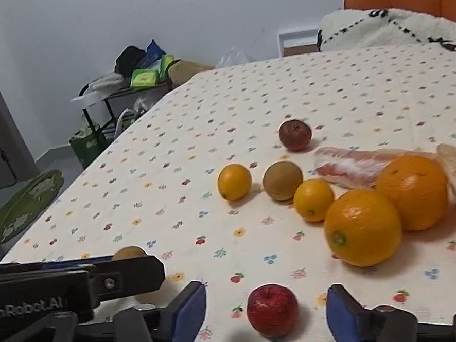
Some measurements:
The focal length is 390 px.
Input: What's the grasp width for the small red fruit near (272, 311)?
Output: ~2 cm
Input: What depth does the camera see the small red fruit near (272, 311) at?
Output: ~16 cm
